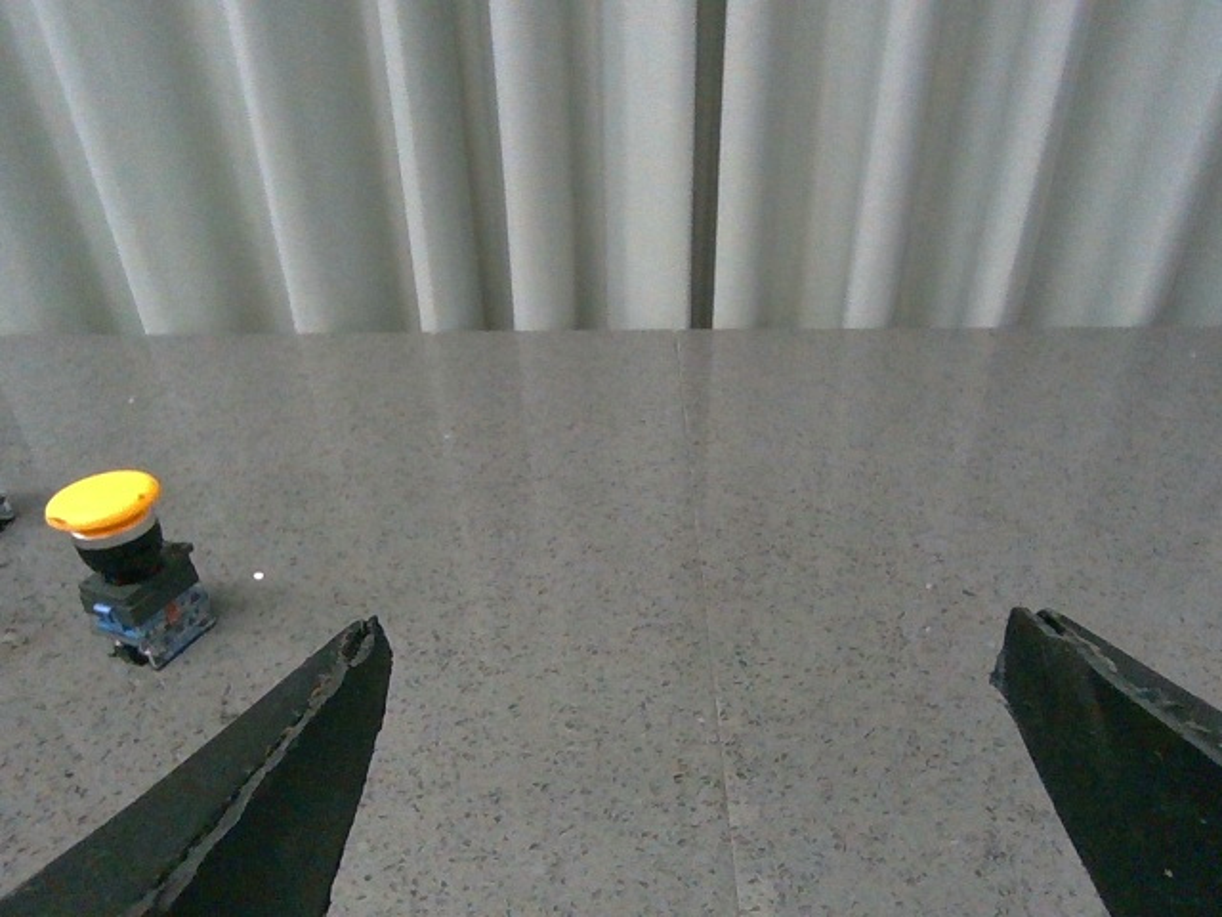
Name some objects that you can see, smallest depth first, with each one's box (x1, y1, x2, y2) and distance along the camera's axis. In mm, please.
1. blue bottle with orange cap: [46, 470, 216, 669]; 297 mm
2. gray curtain: [0, 0, 1222, 332]; 627 mm

